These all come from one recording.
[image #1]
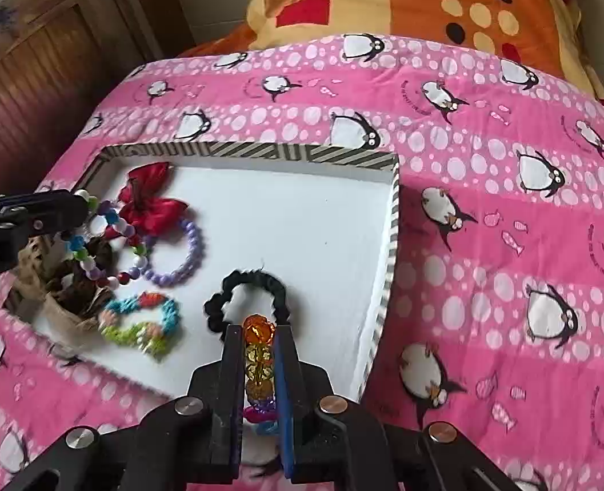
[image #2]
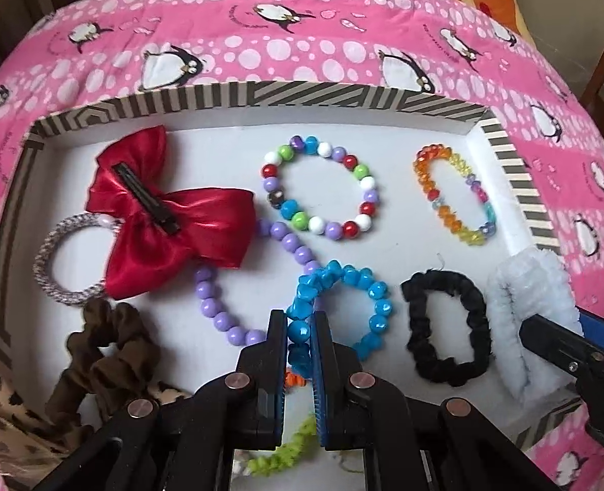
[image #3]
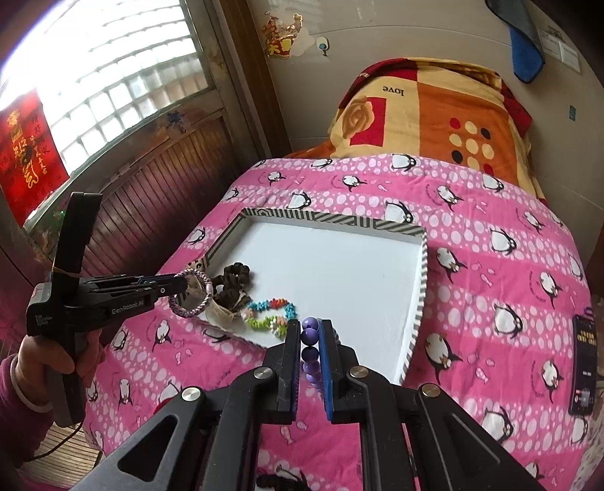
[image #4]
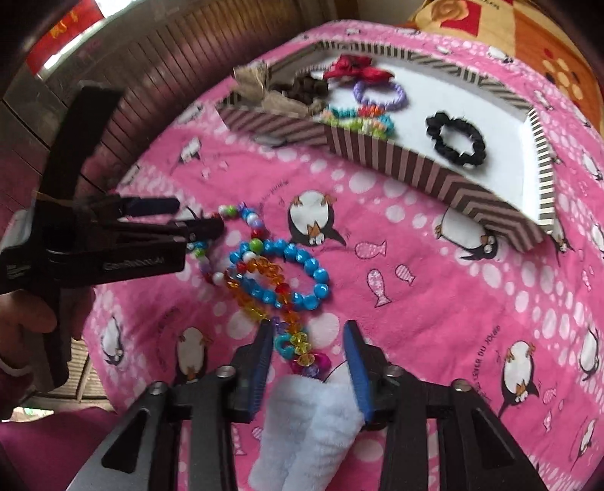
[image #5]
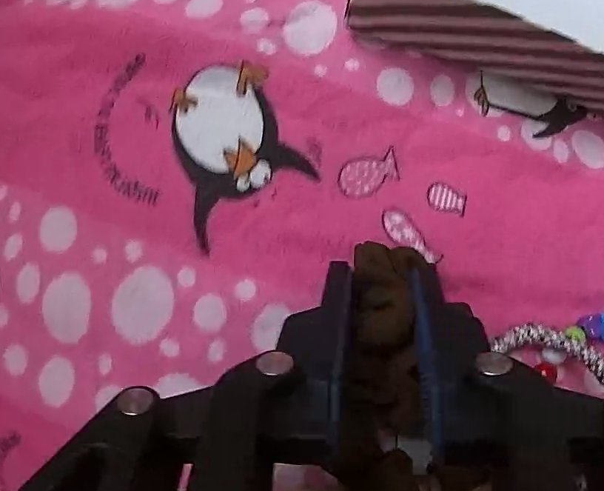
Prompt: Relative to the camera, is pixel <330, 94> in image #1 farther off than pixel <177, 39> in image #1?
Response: no

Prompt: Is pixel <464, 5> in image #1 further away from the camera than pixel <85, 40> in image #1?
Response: no

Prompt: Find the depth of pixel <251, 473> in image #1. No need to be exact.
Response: 8 in

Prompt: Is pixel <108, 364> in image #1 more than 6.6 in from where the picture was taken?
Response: yes

